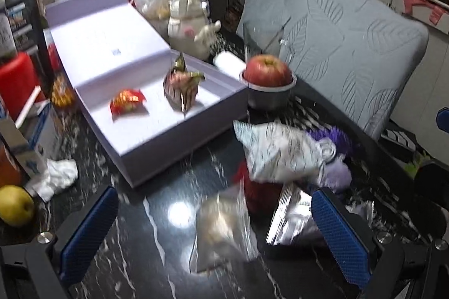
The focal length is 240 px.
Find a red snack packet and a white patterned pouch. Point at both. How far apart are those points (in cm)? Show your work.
Red snack packet: at (126, 102), depth ≈ 38.5 cm
White patterned pouch: at (279, 151), depth ≈ 21.8 cm
Difference in the image plane ≈ 21.8 cm
Depth difference = 38.5 − 21.8 = 16.7 cm
Total distance = √(difference in the image plane² + depth difference²) = √(21.8² + 16.7²) = 27.5 cm
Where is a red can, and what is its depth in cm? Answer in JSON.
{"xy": [12, 77], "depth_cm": 27.5}
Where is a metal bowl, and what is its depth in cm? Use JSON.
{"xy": [269, 98], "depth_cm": 36.7}
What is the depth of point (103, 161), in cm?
31.6
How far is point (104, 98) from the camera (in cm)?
42.7
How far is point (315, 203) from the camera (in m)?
0.105
